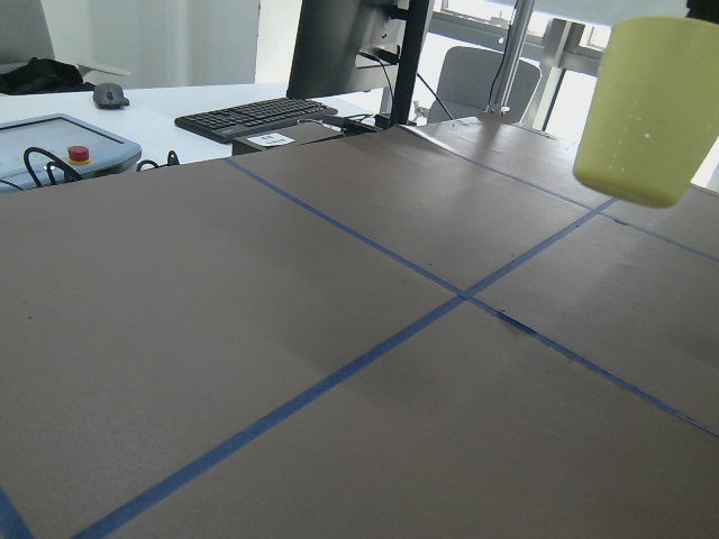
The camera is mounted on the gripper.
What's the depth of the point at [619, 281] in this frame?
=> That's 24.3 in.
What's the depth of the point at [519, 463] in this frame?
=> That's 13.9 in.
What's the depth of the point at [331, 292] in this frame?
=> That's 19.8 in.
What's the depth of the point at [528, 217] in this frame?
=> That's 29.8 in.
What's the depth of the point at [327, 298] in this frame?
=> That's 19.5 in.
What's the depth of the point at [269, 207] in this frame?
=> That's 25.8 in.
